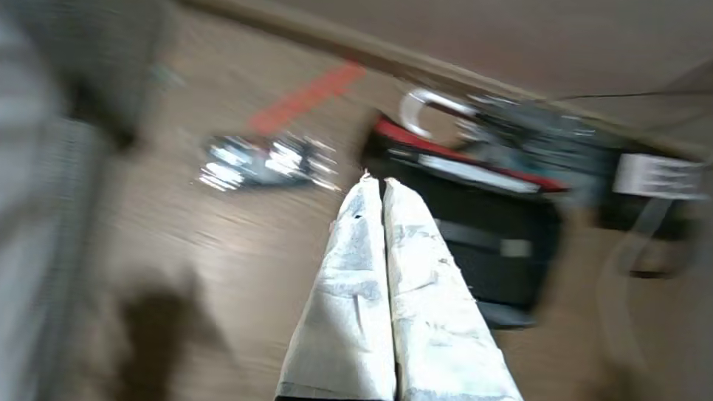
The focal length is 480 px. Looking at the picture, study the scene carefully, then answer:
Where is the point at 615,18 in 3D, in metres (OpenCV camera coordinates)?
(0.323, -0.227, 0.621)

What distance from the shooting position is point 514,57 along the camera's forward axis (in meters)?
0.75

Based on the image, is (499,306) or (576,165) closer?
(499,306)

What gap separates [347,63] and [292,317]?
0.44 m

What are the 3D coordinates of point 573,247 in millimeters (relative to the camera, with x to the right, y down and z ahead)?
(428, 93, 963)

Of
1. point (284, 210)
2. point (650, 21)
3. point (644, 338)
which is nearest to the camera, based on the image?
point (650, 21)

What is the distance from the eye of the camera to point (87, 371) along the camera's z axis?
25.94 inches

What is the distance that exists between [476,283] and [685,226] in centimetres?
61.0

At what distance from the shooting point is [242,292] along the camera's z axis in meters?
0.74

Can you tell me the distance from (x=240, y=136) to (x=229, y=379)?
0.38m

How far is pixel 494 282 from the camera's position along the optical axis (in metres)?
0.72

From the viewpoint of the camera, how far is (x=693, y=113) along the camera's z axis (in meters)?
0.84

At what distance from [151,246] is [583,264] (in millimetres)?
803

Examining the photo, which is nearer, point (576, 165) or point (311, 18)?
point (311, 18)

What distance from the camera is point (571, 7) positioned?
0.61m

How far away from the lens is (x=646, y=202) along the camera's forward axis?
3.176ft

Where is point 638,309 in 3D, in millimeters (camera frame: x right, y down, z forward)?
(577, 223, 996)

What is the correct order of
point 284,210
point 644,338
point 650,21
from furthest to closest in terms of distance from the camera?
point 644,338 → point 284,210 → point 650,21

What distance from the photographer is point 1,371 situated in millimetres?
308

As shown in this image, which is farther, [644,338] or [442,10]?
[644,338]

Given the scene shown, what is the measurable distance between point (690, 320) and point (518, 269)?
573mm

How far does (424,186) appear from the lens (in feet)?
2.33

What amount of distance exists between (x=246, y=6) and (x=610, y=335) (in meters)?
0.91
